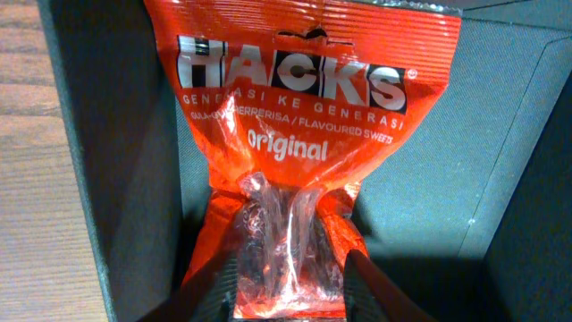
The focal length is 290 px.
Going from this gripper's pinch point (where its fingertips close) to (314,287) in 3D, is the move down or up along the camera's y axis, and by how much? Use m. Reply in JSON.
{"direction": "down", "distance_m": 0.020}

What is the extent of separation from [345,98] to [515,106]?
10.6 cm

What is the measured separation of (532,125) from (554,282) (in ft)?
0.26

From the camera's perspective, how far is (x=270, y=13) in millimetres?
95

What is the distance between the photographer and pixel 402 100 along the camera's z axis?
0.11 metres

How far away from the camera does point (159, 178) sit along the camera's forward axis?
12.0 centimetres

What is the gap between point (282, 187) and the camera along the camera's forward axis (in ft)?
0.37

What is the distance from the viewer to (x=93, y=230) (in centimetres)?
7.6

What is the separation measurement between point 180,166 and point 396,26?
117 millimetres

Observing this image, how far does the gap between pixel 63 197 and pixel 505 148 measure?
0.795 ft

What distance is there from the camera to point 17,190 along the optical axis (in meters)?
0.15

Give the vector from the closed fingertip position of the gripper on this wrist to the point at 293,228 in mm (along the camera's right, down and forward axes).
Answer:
(3, -7, 20)

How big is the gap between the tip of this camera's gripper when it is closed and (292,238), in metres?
0.02

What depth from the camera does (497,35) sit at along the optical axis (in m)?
0.13

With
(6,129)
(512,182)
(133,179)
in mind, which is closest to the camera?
(133,179)

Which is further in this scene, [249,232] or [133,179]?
[249,232]

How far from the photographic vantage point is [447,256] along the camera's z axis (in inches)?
7.34

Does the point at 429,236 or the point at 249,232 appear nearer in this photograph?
the point at 249,232

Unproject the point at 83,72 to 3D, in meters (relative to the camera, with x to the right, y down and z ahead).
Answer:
(-0.047, -0.020, 0.066)

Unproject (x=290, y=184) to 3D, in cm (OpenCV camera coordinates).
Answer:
(0.1, 0.9, 11.0)

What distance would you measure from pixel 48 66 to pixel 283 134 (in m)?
0.11

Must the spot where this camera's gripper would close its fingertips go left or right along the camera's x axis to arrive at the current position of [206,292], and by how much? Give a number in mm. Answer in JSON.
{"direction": "left", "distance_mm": 18}

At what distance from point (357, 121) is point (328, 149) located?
0.01 meters

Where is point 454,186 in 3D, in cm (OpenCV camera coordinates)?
(9.5, 1.4, 16.5)

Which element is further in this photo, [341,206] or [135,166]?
[341,206]

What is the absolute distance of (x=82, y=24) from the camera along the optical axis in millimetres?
63

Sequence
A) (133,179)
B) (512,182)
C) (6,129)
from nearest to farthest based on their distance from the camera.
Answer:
(133,179)
(6,129)
(512,182)
